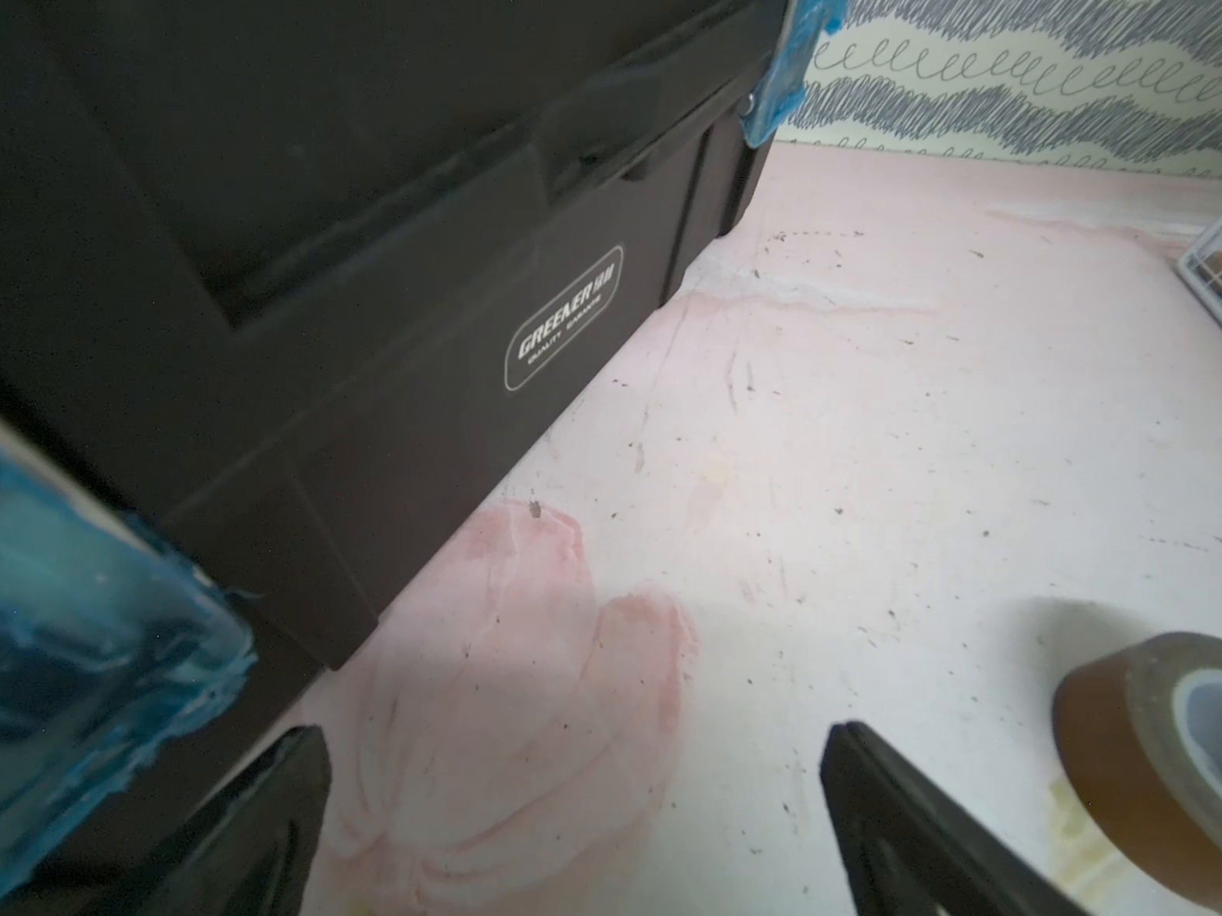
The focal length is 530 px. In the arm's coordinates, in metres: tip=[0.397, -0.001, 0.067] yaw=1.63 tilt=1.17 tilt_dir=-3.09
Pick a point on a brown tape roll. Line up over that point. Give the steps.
Brown tape roll: at (1192, 737)
Spot straight below the gripper: (573, 806)
Offset right in the picture ≈ 0.146 m
Offset up in the picture ≈ 0.010 m
Picture right, in the arm's axes = (cos(yaw), sin(yaw)) = (cos(1.63), sin(1.63)) = (-0.059, 0.998)
Picture up, in the arm's axes = (-sin(yaw), cos(yaw)) = (-0.998, -0.059)
Move = offset right * picture right + offset up * picture up = 0.146 * (-0.059, 0.998) + 0.010 * (-0.998, -0.059) = (-0.019, 0.145) m
Goal = tip + move = (0.397, -0.001) + (-0.019, 0.145) = (0.378, 0.144) m
Distance to move = sqrt((-0.019)^2 + 0.145^2) = 0.146 m
Lined up already (within 0.02 m)? 0.146 >= 0.02, so no
